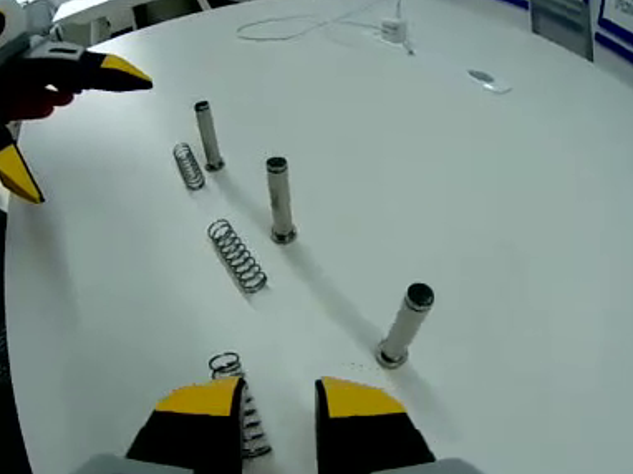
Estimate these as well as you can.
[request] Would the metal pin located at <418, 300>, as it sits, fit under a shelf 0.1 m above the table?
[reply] Yes
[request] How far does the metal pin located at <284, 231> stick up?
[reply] 0.057 m
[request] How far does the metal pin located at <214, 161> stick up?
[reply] 0.056 m
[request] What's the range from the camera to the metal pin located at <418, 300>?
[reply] 0.121 m
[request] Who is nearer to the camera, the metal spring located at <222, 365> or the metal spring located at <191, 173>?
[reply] The metal spring located at <222, 365>
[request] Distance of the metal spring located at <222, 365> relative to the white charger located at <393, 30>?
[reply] 0.536 m
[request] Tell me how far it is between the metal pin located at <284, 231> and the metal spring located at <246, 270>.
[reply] 0.034 m
